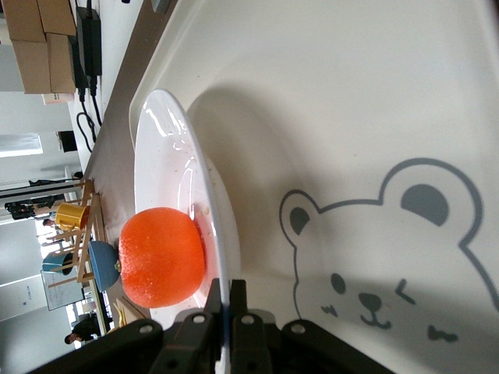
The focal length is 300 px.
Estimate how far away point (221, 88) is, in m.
0.214
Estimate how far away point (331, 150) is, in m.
0.144
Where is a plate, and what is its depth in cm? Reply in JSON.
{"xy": [175, 178], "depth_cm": 25.4}
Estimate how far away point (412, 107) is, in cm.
11.0
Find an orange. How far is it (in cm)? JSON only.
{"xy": [161, 256], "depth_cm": 19.9}
